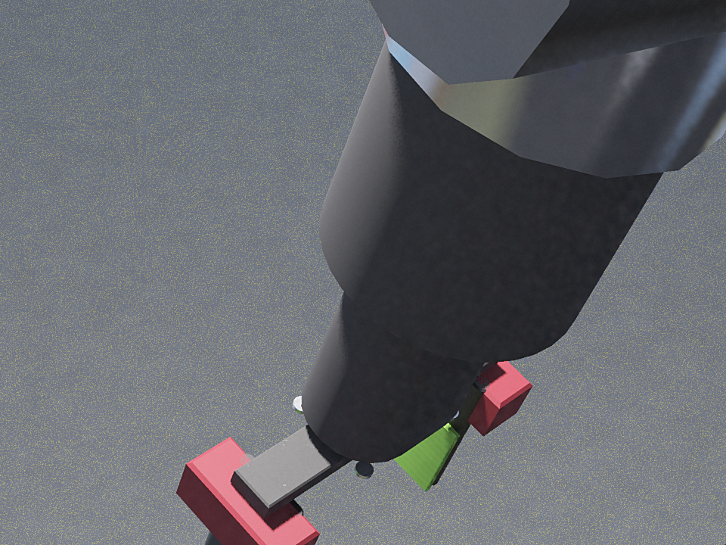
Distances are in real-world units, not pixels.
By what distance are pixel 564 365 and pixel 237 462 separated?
2.111 metres

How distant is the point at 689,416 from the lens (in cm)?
235.6

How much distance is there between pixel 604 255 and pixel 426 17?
3.39 inches

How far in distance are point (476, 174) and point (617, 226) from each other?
0.037 metres

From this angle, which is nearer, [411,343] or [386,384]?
[411,343]

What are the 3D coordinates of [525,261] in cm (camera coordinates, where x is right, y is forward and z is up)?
(3.4, 31.8, 0.2)

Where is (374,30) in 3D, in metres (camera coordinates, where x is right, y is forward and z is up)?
(0.028, 3.628, 0.575)

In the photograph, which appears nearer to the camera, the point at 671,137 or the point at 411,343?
the point at 671,137

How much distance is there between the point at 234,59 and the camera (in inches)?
137.46

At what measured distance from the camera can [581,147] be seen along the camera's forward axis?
0.941 ft

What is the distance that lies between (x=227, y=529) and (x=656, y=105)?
0.554 feet

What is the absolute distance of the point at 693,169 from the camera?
303.3 centimetres

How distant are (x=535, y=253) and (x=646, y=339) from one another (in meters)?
2.262

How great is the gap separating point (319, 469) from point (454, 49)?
160 millimetres

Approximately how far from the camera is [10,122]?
3224 millimetres

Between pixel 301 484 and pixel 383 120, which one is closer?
pixel 383 120

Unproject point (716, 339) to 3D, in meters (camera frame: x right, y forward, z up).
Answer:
(0.587, 2.533, -0.111)

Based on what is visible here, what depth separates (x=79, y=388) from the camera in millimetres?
2423

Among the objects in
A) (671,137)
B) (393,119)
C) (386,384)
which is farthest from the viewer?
(386,384)

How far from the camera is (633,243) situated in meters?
2.795

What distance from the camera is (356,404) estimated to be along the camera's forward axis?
37.6 centimetres

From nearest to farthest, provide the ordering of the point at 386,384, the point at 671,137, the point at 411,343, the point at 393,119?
the point at 671,137
the point at 393,119
the point at 411,343
the point at 386,384

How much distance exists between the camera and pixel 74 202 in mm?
2932
